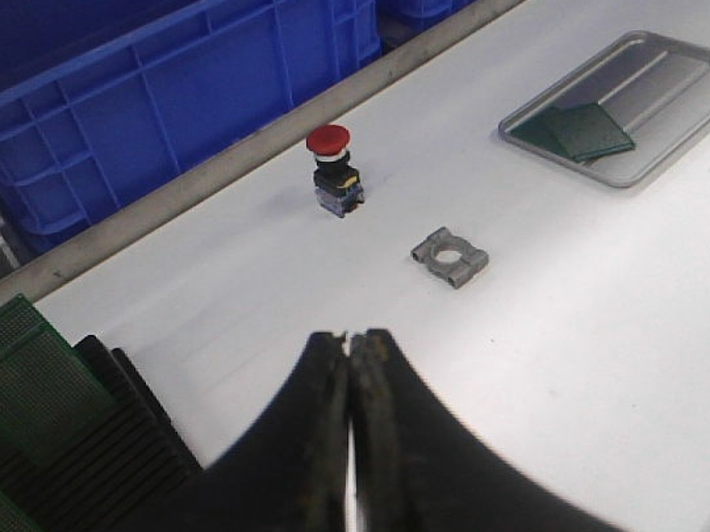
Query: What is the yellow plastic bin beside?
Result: The bin is blue, not yellow; it's beside the white work surface.
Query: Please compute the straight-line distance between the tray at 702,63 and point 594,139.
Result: 17 cm.
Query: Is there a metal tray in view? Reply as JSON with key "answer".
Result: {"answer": "yes"}
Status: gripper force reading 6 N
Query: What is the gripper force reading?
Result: The gripper force reading is 6 N.
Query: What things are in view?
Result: Blue bins, red-topped button, grey metal part, silver tray, green pieces, black ridged object, dark gripper
